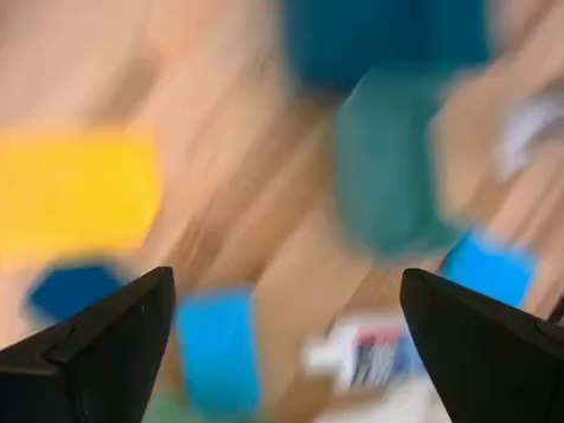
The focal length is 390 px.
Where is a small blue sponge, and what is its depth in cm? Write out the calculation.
Pixel: (216, 333)
Endpoints: (182, 359), (257, 350)
Size in the image = √((257 - 182)² + (359 - 350)²) = 76 px
Actual size ≈ 6.5 cm
Distance = focal length · actual size / size in the image = 390 · 6.5 / 76 = 33.4 cm
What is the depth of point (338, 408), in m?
0.381
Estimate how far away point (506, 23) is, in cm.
40.8
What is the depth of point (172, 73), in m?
0.321
